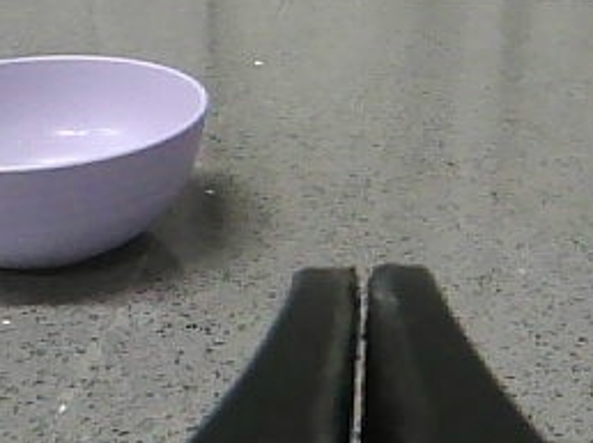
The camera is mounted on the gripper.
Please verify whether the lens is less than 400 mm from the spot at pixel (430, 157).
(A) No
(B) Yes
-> A
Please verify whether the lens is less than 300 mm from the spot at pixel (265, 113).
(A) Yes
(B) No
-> B
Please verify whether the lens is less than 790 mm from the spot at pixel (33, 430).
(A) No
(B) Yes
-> B
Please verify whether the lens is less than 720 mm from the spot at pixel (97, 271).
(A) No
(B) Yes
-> B
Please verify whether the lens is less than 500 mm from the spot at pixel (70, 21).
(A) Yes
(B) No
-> B
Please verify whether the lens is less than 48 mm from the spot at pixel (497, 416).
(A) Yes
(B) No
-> B
